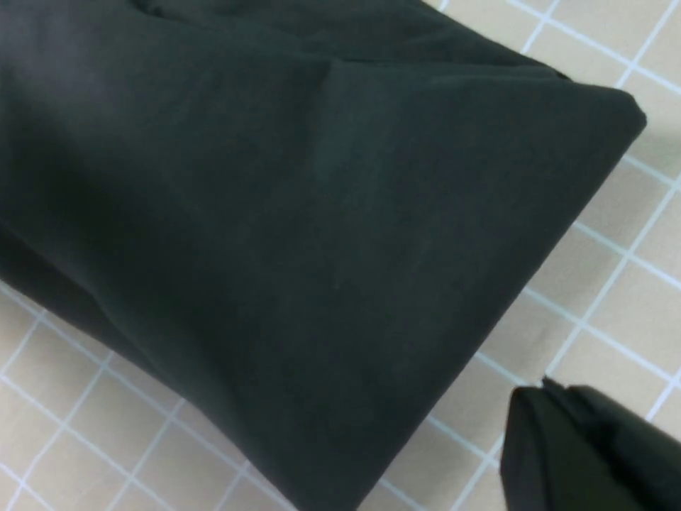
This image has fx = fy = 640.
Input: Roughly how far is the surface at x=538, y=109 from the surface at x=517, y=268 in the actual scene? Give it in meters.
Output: ~0.074m
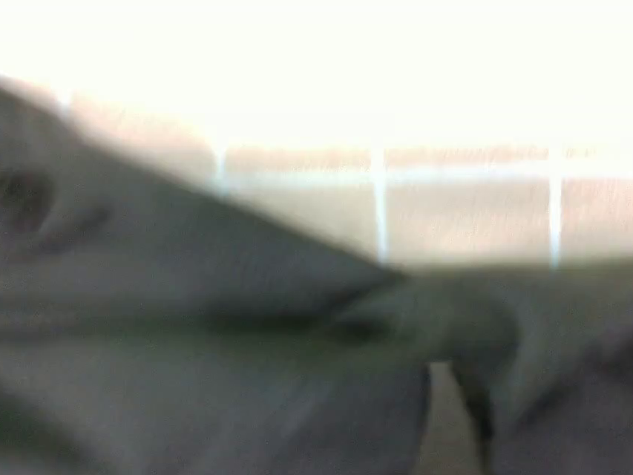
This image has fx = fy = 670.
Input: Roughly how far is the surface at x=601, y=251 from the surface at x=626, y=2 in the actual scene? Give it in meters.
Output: ~0.064m
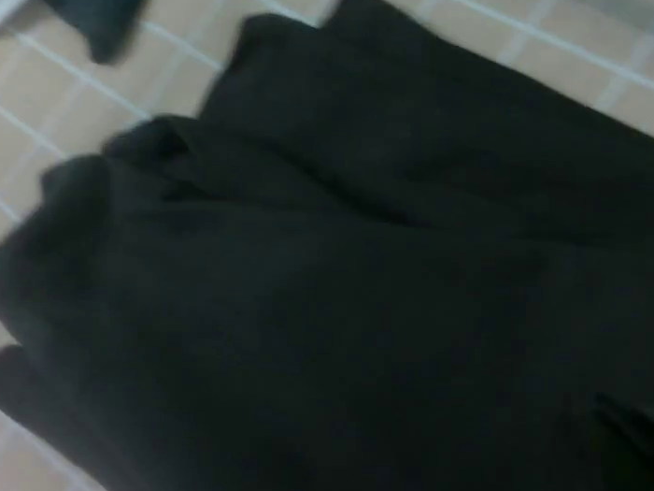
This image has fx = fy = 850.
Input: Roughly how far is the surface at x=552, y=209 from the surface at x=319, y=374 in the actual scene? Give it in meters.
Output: ~0.112m
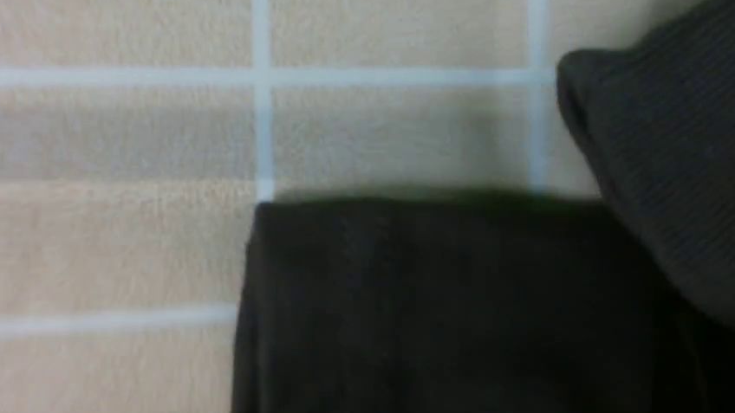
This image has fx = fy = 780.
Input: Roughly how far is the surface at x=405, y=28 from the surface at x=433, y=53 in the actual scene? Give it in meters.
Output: ~0.007m
